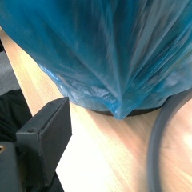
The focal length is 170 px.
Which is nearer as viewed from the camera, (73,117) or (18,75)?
(73,117)

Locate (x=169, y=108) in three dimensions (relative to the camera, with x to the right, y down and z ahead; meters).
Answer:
(0.089, 0.015, 0.199)

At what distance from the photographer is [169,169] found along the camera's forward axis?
6.68 inches

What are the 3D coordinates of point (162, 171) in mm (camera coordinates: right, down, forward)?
(68, 78, 171)

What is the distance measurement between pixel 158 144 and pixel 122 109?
61mm

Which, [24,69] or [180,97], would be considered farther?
[24,69]

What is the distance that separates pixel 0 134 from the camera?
0.34m

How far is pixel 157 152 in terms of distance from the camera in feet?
0.59

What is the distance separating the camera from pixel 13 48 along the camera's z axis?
0.39m

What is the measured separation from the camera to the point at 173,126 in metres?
0.20

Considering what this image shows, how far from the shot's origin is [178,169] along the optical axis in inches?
6.58

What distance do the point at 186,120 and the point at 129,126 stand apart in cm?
6.9

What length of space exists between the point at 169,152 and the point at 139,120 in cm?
5.2

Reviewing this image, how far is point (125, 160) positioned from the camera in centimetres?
18.8

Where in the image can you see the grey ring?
(165, 120)

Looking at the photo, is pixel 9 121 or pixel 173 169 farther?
pixel 9 121

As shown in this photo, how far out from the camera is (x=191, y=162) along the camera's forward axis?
0.549 ft

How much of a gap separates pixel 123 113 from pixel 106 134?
0.172 feet
